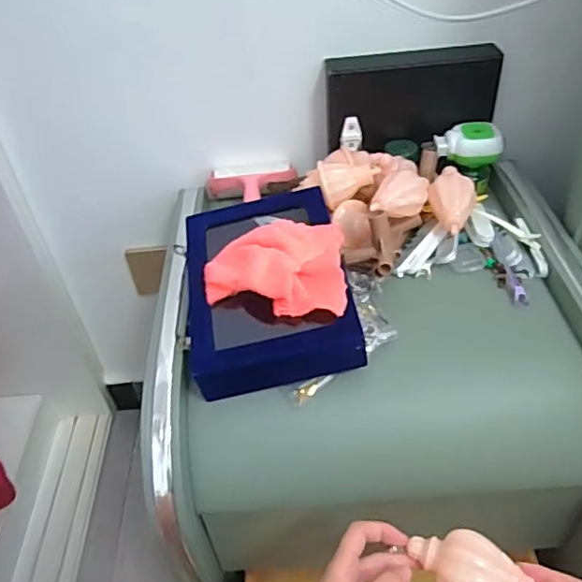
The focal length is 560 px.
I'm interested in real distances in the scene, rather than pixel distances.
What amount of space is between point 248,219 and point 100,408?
610 mm

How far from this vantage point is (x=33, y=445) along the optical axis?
101.6cm

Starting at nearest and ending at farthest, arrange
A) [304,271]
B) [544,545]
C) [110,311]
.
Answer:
1. [304,271]
2. [544,545]
3. [110,311]

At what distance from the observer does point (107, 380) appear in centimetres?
103.5

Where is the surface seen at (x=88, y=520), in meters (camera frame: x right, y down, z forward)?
(-0.333, 0.374, 0.930)

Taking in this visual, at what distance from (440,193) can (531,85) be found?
220 millimetres

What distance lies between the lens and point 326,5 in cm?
62.8

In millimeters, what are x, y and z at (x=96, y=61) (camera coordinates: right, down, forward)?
(-282, -334, 795)

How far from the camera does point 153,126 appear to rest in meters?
0.896

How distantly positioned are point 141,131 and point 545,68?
58.8 centimetres

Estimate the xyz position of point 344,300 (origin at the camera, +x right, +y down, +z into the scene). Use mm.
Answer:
(47, 8, 501)

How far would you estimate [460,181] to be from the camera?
1.979 feet

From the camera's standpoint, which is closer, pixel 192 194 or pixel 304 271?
pixel 304 271

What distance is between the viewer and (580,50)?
2.152ft

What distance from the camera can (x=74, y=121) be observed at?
2.607ft

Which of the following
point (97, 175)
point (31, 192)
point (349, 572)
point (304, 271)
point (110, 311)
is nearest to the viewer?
point (349, 572)

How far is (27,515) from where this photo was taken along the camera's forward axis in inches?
37.12

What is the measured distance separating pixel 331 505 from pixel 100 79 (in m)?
0.664

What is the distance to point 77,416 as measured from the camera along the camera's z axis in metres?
1.062

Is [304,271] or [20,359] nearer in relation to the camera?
[304,271]

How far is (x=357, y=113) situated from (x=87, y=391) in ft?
2.320

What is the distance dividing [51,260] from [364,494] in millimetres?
559

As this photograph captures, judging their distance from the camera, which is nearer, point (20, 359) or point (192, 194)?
point (192, 194)
